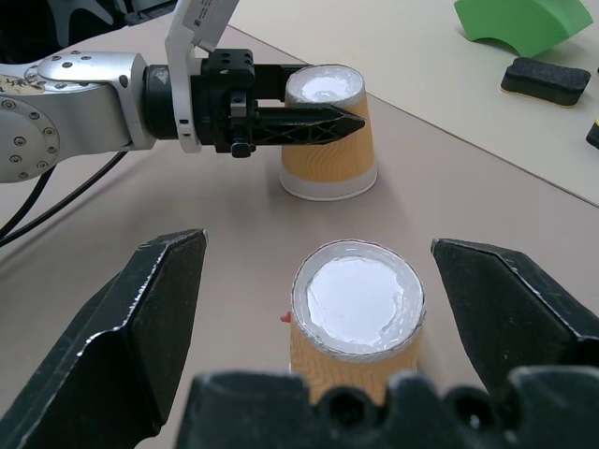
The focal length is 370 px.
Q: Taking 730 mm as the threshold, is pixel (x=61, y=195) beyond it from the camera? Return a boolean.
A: False
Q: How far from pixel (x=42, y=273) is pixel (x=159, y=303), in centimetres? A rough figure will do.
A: 25 cm.
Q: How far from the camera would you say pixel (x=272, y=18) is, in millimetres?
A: 543 mm.
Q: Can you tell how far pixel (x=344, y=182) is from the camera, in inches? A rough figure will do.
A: 11 in.
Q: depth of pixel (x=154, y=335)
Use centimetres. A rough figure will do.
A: 7 cm.
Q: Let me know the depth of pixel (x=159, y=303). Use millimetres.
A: 68 mm.
